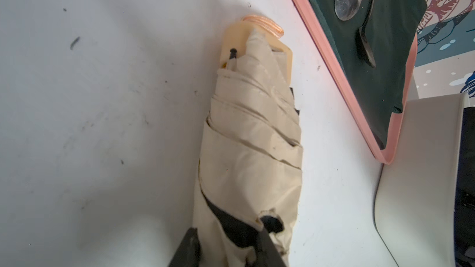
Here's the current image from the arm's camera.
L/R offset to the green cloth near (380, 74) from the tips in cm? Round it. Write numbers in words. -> right: twenty-one centimetres
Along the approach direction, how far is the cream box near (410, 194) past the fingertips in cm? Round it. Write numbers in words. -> thirteen centimetres
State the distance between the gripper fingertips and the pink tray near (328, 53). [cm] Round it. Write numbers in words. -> eighteen centimetres
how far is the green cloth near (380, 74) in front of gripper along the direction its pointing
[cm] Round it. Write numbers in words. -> twenty-one centimetres
